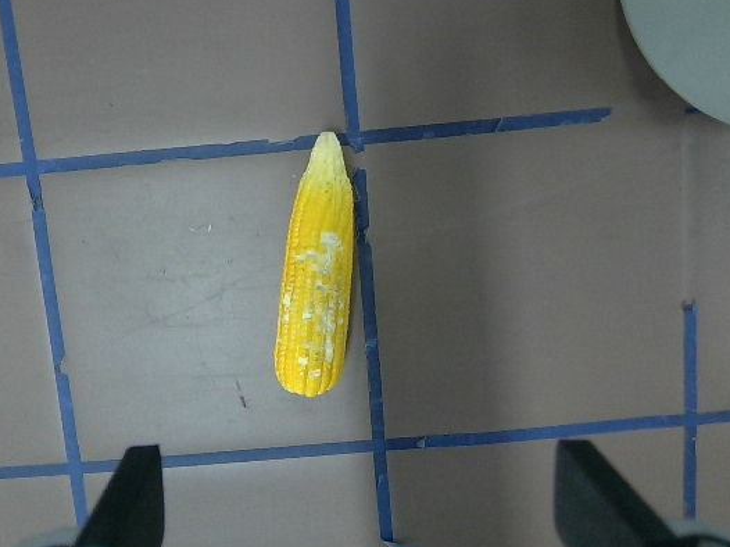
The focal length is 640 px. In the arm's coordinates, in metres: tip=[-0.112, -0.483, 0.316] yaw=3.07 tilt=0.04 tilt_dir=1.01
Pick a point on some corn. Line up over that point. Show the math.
Corn: pixel (314, 308)
Where the gripper would land: (330, 251)
Offset right in the image ≈ -0.011 m
Offset up in the image ≈ -0.039 m
Image right, in the arm's axes = (cos(yaw), sin(yaw)) = (cos(3.07), sin(3.07)) = (-0.997, 0.072)
Image up, in the arm's axes = (-sin(yaw), cos(yaw)) = (-0.072, -0.997)
Move = offset right × image right + offset up × image up = -0.011 × (-0.997, 0.072) + (-0.039) × (-0.072, -0.997) = (0.014, 0.038) m
Goal = tip + move = (-0.112, -0.483) + (0.014, 0.038) = (-0.098, -0.445) m
Length of the move = √(0.014² + 0.038²) = 0.040 m
Already lined up (within 0.02 m)? 0.040 ≥ 0.02, so no
